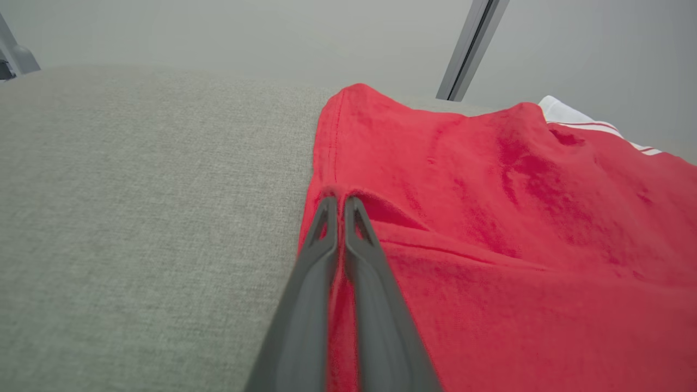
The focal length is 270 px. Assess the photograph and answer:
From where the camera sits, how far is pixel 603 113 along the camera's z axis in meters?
0.62

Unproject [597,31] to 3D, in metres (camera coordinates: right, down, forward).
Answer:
(0.503, -0.315, 0.509)

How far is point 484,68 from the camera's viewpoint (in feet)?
1.90

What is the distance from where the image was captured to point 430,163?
20.0 cm

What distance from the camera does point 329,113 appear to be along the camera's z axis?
9.18 inches

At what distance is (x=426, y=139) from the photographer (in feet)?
0.72

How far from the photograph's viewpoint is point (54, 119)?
200mm

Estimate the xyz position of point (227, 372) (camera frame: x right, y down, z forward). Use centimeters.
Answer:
(-4.6, 7.1, 9.9)

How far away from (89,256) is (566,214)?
0.879 ft

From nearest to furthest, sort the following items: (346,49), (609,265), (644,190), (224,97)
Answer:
(609,265) → (644,190) → (224,97) → (346,49)

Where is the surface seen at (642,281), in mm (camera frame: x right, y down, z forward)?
(164, 52, 139)

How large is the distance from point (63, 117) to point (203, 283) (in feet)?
0.68

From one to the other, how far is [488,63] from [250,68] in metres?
0.52

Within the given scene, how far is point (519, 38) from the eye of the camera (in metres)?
0.53

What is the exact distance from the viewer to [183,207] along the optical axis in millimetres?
149

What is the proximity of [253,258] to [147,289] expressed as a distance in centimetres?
4.6

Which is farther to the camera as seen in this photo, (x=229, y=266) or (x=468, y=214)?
(x=468, y=214)

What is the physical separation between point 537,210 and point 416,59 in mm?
490

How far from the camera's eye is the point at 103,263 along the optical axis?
121mm

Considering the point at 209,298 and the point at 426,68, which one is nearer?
the point at 209,298

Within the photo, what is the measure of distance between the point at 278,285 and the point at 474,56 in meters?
0.63

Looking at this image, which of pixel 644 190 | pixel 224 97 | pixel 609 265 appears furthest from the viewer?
pixel 224 97
